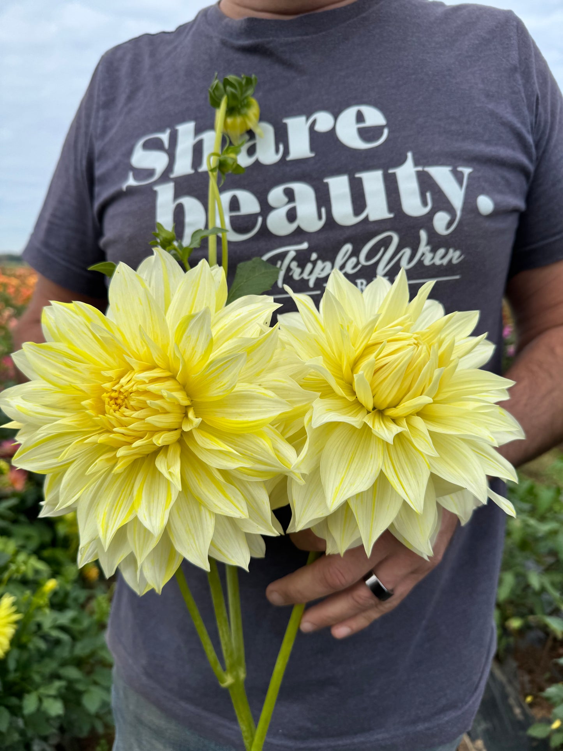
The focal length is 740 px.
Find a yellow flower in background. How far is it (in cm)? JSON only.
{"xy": [392, 416], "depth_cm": 57.0}
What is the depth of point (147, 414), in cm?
55.5
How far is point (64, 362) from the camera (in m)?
0.572
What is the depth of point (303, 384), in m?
0.582
